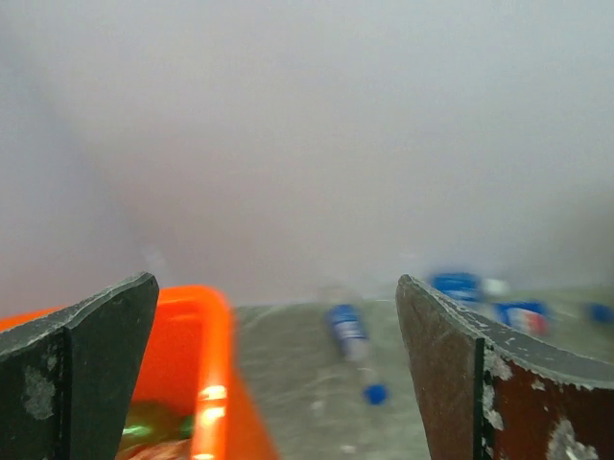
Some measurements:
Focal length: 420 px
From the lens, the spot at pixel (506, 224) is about 659mm away.
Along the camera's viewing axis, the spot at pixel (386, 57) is 507mm out.
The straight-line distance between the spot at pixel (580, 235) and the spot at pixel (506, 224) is 118mm.
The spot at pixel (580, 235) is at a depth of 660mm.
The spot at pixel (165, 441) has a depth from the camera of 445mm.
